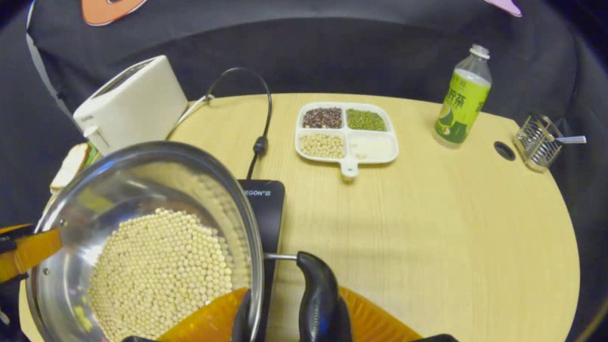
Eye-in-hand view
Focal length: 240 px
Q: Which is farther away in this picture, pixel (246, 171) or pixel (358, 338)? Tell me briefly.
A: pixel (246, 171)
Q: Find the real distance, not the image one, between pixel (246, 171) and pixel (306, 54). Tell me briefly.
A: Roughly 36.2 cm in a straight line.
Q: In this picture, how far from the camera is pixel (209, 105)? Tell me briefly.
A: 49.2 cm or so.
